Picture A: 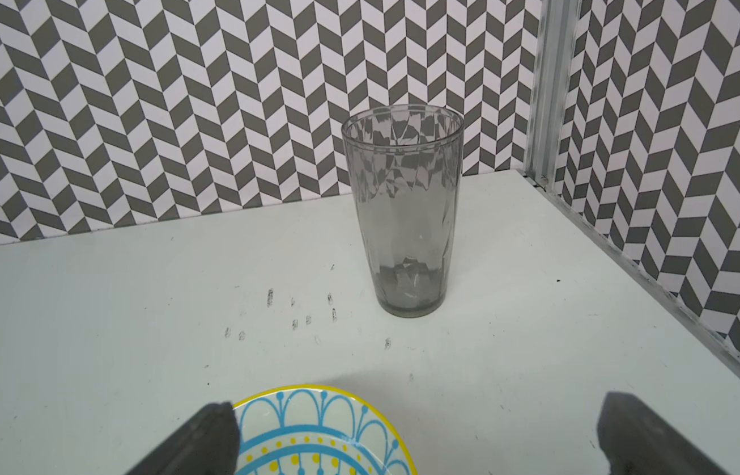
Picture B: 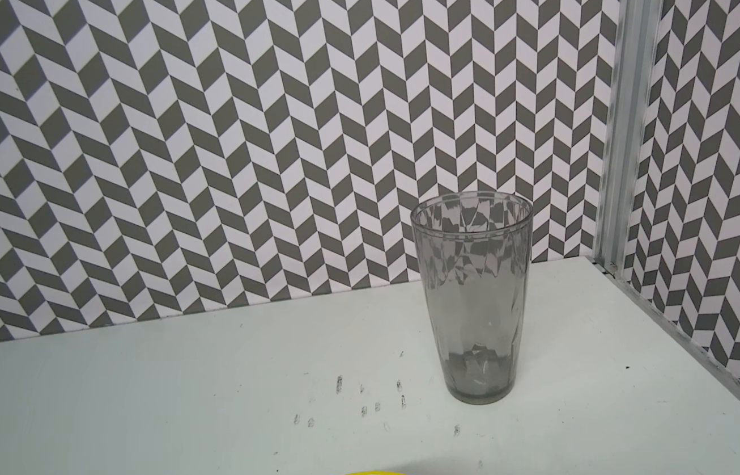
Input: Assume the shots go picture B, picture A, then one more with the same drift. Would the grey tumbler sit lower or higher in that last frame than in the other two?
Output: Higher
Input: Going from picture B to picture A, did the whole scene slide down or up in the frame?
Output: Up
